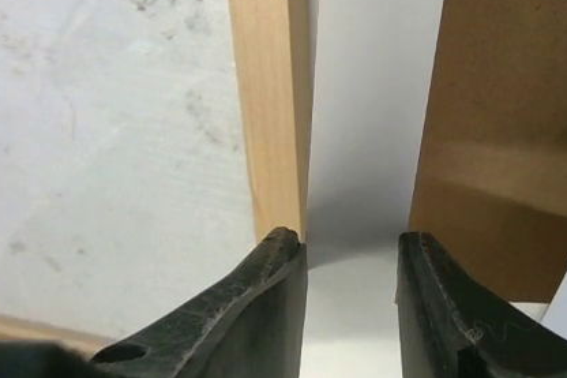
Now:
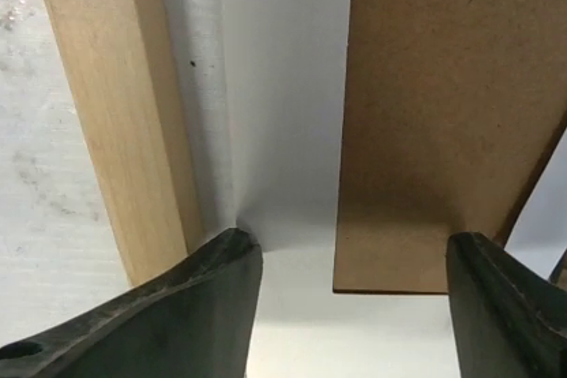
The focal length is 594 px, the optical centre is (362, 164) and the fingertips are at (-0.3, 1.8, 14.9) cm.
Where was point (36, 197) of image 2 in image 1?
[196, 126]
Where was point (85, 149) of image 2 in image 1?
[236, 94]
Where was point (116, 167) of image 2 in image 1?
[256, 108]
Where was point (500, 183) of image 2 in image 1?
out of view
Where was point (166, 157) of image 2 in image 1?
[293, 105]
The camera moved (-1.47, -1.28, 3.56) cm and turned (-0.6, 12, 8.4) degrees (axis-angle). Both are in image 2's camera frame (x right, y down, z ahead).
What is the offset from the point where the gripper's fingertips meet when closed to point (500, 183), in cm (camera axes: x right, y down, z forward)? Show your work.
Match in image 1: out of view, so can't triangulate
Depth ≈ 14.6 cm
Right of the camera = (x − centre x) × depth / focal length = (500 − 362) × 14.6 / 594 = 3.4 cm
Down from the camera = (y − centre y) × depth / focal length = (183 − 164) × 14.6 / 594 = 0.5 cm
From the fingertips = (right, down, depth) − fingertips = (3.4, 0.5, 14.6) − (-0.3, 1.8, 14.9) = (3.7, -1.3, -0.3) cm
Between the fingers? maybe
